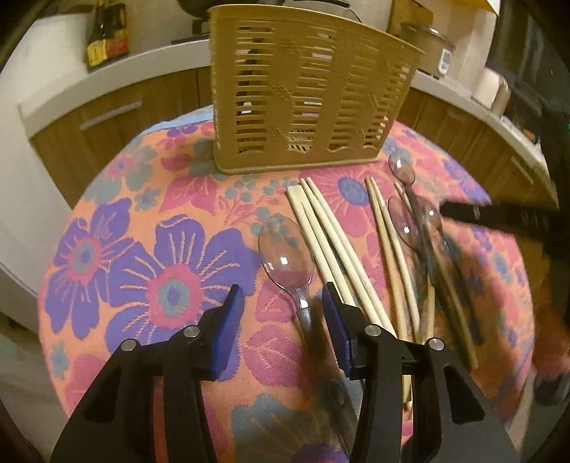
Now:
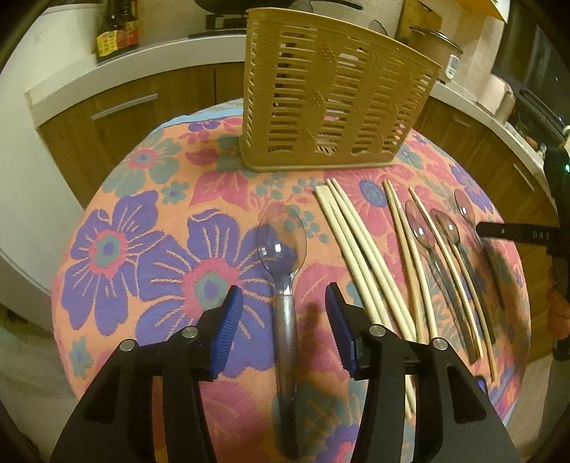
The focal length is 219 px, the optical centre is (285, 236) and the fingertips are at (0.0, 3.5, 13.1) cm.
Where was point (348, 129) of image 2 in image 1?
[322, 123]
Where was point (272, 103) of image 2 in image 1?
[236, 101]
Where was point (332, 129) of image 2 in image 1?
[304, 124]
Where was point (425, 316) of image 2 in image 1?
[410, 325]
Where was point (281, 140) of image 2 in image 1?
[251, 140]
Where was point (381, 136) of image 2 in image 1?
[361, 130]
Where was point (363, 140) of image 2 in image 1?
[340, 135]
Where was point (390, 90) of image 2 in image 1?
[365, 79]
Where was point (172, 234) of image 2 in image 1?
[140, 241]
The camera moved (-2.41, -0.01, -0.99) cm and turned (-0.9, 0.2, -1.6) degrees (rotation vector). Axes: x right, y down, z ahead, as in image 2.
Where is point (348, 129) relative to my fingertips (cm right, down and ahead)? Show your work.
In image 1: (322, 123)
Lens distortion: too large to triangulate
Estimated depth ≈ 17.8 cm
Right of the camera ≈ 5.8 cm
Down from the camera ≈ -9.9 cm
Offset = (right, down, depth) - fingertips = (5.8, -9.9, 17.8) - (0.0, 3.5, 13.1) = (5.8, -13.4, 4.7) cm
If I closed now, would that point be between the fingertips? no
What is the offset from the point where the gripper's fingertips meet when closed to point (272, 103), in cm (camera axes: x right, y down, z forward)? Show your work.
In image 1: (236, 101)
Lens distortion: too large to triangulate
Estimated depth ≈ 14.4 cm
Right of the camera ≈ -1.0 cm
Down from the camera ≈ -10.1 cm
Offset = (right, down, depth) - fingertips = (-1.0, -10.1, 14.4) - (0.0, 3.5, 13.1) = (-1.0, -13.6, 1.3) cm
If I closed now, would that point be between the fingertips? no
